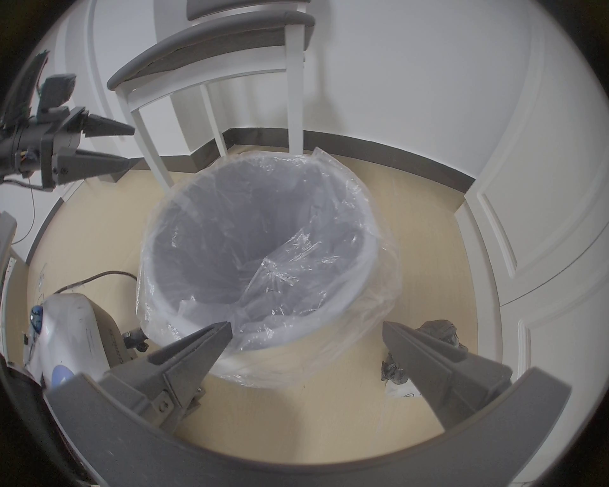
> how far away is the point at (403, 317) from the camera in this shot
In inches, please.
Its depth is about 12.3 inches.
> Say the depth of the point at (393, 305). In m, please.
About 0.326 meters from the camera.
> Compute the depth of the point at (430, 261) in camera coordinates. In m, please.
The camera is 0.390 meters from the point at (430, 261).
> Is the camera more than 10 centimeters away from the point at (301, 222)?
yep
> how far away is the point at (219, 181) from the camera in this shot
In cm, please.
I'd estimate 20.2 centimeters.
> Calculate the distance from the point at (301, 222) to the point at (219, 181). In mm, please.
Somewhere around 136 millimeters.
